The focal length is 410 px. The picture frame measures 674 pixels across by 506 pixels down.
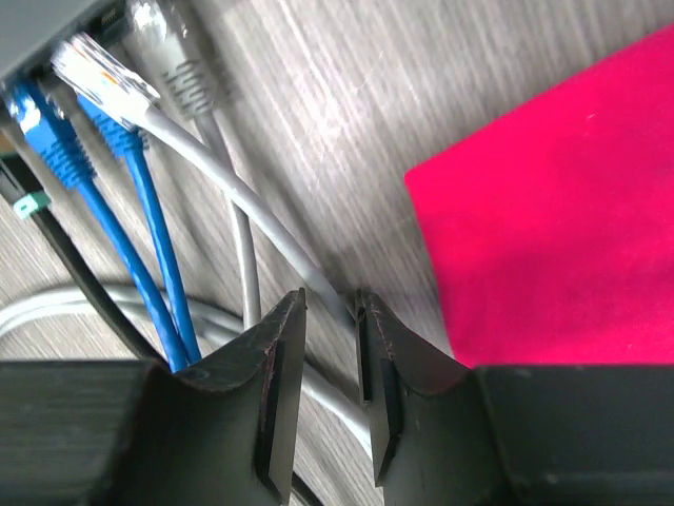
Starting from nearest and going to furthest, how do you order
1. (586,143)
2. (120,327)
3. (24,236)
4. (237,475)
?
1. (237,475)
2. (586,143)
3. (120,327)
4. (24,236)

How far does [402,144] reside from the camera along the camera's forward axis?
126mm

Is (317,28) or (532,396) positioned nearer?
(532,396)

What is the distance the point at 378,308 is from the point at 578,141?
7.0 cm

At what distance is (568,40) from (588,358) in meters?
0.09

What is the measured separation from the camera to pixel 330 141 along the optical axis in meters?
0.13

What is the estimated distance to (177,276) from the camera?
0.485 feet

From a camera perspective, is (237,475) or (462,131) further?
(462,131)

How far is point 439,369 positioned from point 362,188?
7.1 cm

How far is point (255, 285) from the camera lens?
0.14 metres

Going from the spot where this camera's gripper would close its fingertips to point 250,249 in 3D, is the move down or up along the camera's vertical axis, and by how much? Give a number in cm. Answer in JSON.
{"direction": "up", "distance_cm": 1.9}

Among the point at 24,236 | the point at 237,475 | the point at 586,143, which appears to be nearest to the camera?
the point at 237,475

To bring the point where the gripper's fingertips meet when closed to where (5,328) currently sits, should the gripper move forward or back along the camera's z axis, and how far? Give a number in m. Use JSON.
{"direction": "forward", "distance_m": 0.057}

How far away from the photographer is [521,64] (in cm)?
11.0

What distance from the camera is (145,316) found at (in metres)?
0.18

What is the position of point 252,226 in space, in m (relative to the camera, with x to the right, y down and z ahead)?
(-0.031, -0.010, 0.150)

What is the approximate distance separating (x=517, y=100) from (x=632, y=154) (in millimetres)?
32

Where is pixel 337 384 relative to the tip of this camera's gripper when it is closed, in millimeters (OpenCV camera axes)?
(2, 36, 21)

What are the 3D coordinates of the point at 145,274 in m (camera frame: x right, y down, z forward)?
(-0.068, 0.008, 0.144)

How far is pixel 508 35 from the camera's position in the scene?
4.26 inches

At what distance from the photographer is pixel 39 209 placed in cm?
15.3

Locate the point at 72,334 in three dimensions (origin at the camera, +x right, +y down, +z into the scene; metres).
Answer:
(-0.129, 0.040, 0.197)

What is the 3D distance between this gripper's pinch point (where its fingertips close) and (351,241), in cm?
2.4

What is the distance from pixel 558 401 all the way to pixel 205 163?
0.11 metres

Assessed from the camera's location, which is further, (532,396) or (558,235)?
(558,235)

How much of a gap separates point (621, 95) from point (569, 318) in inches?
2.47

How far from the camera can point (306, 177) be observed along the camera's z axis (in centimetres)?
13.8
